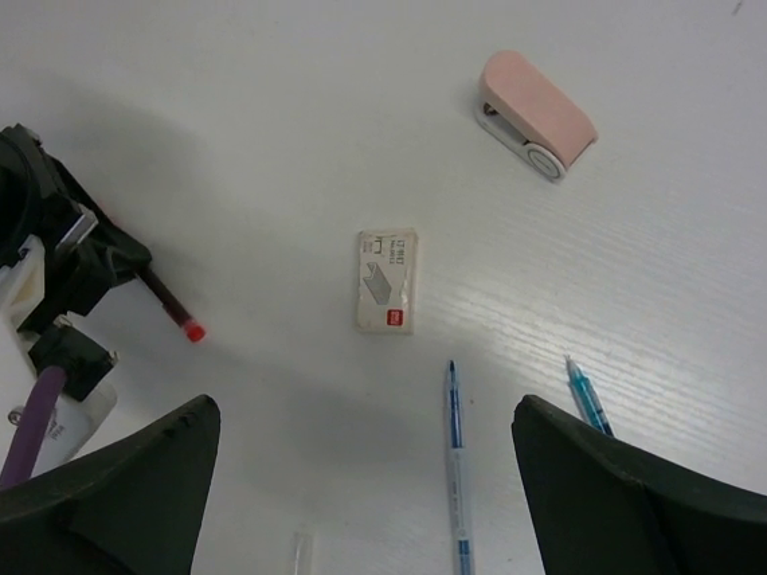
Find the depth of the pink eraser. Report lengths in m. Return JSON. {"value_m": 0.250}
Measure the blue pen located at [458, 497] to the teal pen located at [587, 396], straight line. Report lengths in m. Return JSON. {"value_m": 0.085}
To grasp the pink eraser, what opening width is needed, in m? Return JSON. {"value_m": 0.040}
Tell me how wide the small white block is. Report lengths in m. Return JSON. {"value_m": 0.029}
Looking at this picture, how long is the small white block, in m? Return JSON. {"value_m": 0.054}
Estimate the camera's range to the small white block. Report lengths in m. Return JSON. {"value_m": 0.279}
How long is the pink eraser, as best you can tell, in m? Return JSON. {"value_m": 0.062}
